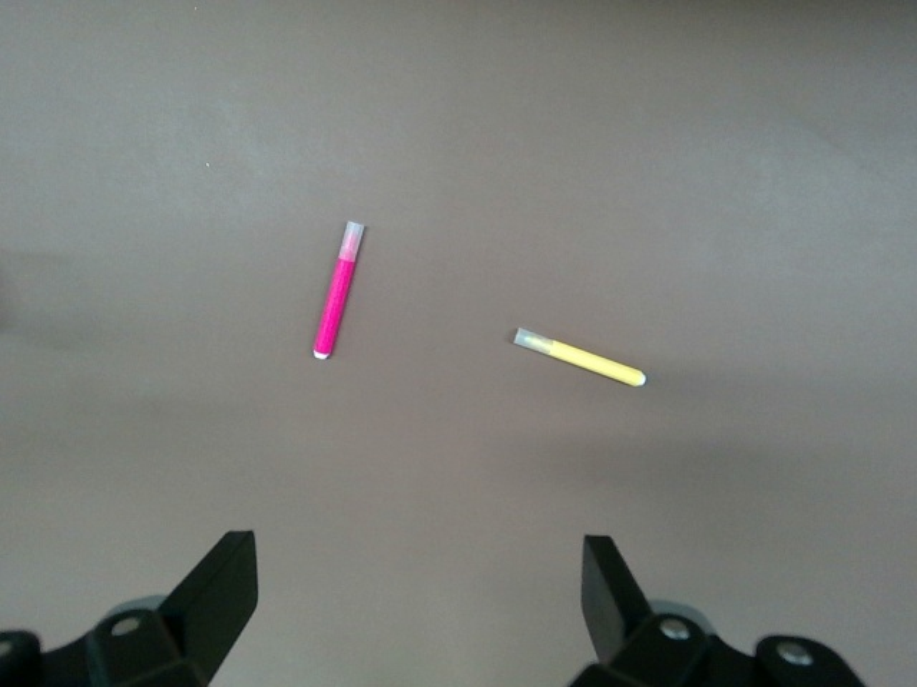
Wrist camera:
If the yellow pen @ column 526, row 339 were picked up and set down at the pink pen @ column 341, row 275, it would have traveled across the image to the left.
Gripper direction (vertical, image) to get closer to the yellow pen @ column 526, row 339: up.
